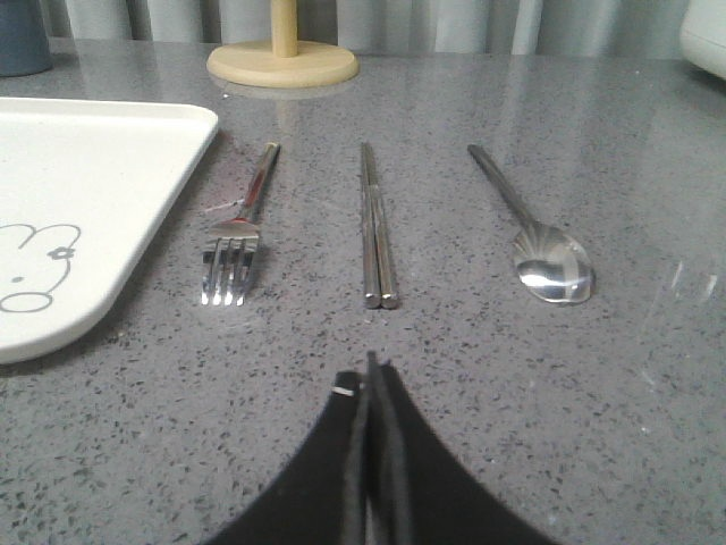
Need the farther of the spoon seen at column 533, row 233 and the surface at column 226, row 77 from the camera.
surface at column 226, row 77

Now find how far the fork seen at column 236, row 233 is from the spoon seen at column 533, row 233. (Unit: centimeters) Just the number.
15.2

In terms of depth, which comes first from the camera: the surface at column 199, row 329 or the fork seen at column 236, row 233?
surface at column 199, row 329

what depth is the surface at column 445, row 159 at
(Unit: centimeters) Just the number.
37.9

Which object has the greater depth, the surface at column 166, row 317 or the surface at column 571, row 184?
surface at column 571, row 184

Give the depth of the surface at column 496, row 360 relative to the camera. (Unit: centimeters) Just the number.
21.4

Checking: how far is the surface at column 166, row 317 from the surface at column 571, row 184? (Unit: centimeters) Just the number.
25.5

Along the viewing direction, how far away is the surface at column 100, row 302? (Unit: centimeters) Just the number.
21.2

